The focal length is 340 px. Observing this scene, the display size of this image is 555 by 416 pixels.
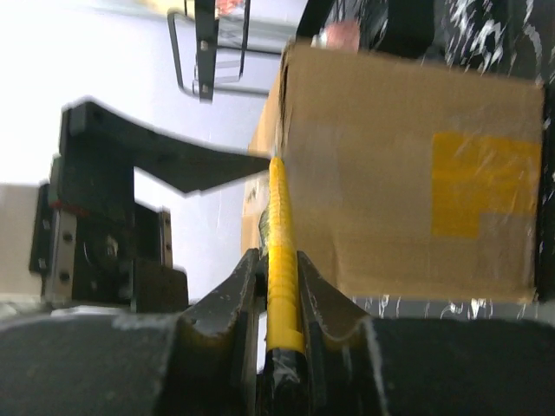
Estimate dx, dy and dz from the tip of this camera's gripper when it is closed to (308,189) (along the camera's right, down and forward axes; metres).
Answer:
(0.017, -0.032, 0.040)

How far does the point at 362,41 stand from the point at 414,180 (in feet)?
1.39

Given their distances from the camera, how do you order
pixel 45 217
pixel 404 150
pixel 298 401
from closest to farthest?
pixel 298 401 → pixel 45 217 → pixel 404 150

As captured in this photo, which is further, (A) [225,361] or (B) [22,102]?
(B) [22,102]

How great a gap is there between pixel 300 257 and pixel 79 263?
12.0cm

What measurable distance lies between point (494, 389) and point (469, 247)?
200mm

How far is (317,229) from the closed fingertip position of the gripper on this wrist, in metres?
0.05

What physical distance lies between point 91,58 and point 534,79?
868 mm

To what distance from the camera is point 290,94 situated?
0.19 meters

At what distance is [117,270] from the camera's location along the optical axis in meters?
0.19

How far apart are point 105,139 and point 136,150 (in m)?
0.02

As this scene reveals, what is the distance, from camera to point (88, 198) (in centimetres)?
18.2

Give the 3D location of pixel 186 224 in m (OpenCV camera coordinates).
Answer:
(-0.227, 0.031, 0.811)

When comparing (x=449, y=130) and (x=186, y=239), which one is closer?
(x=449, y=130)

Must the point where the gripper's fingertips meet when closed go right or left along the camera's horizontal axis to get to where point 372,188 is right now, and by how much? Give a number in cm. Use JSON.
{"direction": "right", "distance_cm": 5.4}

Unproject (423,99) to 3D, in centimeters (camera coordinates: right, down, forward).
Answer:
(8.7, -6.8, 20.5)

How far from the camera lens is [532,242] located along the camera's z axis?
0.706ft

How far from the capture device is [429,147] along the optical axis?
20.3 centimetres

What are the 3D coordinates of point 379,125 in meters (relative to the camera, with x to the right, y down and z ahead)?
(0.058, -0.051, 0.199)

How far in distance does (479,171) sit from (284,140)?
12.3 cm

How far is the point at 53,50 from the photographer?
77.0cm

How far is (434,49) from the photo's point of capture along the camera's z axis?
34.3cm

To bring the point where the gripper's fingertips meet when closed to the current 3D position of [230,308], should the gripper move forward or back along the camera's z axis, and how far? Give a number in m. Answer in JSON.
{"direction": "back", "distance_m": 0.067}

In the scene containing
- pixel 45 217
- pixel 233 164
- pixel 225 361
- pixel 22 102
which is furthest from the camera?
pixel 22 102

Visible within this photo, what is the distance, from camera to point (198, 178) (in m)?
0.23

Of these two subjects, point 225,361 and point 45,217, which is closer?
point 225,361

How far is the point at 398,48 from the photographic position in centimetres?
33.7
